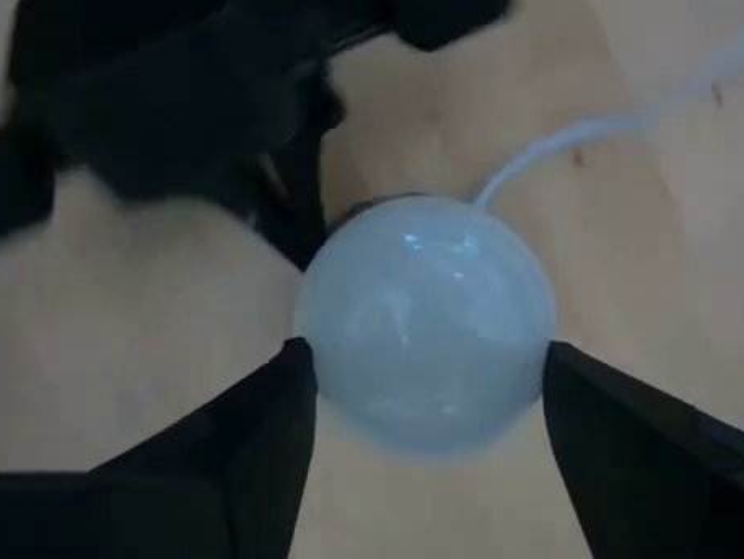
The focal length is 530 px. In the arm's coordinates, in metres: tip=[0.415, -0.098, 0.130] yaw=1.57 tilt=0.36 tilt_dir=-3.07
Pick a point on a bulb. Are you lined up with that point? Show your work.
Bulb: at (425, 320)
Where the gripper would land: (429, 356)
Gap right in the picture: about -0.001 m
Gap up in the picture: about 0.008 m
Picture right, in the arm's axes = (cos(yaw), sin(yaw)) = (cos(1.57), sin(1.57)) = (0.001, 1.000)
Picture up, in the arm's axes = (-sin(yaw), cos(yaw)) = (-1.000, 0.001)
Move = gap right * picture right + gap up * picture up = -0.001 * (0.001, 1.000) + 0.008 * (-1.000, 0.001) = (-0.008, -0.001) m
Goal = tip + move = (0.415, -0.098) + (-0.008, -0.001) = (0.407, -0.099) m
Length of the move = sqrt((-0.008)^2 + (-0.001)^2) = 0.008 m
Lined up (within 0.02 m)? 0.008 < 0.02, so yes
